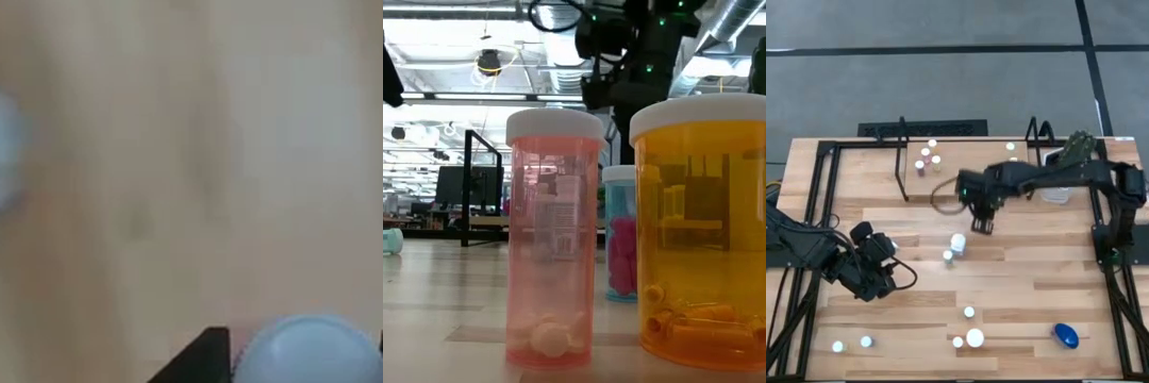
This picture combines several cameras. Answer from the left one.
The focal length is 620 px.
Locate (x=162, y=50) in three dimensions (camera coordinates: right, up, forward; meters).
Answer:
(-0.008, 0.044, 0.203)

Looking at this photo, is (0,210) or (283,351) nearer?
(283,351)

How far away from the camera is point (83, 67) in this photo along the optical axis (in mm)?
203

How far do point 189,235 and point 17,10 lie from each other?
88 mm

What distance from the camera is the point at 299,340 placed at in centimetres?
9.0

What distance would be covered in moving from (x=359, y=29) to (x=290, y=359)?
0.14 metres

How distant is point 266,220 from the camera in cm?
20.3

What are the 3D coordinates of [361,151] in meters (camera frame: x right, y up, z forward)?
(0.056, 0.013, 0.202)

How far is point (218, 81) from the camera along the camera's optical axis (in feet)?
0.67

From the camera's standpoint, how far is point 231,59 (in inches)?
7.97

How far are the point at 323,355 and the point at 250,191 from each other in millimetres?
116

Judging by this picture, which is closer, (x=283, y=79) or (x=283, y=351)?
(x=283, y=351)

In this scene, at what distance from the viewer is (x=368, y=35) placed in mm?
201

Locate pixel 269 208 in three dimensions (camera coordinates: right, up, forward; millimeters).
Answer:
(26, -6, 203)

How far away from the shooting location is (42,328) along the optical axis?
20.4 centimetres

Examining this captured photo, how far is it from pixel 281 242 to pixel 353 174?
3.3 centimetres

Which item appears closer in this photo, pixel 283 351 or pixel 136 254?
pixel 283 351

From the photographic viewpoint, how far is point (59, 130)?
204 millimetres

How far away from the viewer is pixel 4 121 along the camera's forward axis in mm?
199

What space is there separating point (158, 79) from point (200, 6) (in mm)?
26

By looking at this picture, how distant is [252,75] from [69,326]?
0.10 m
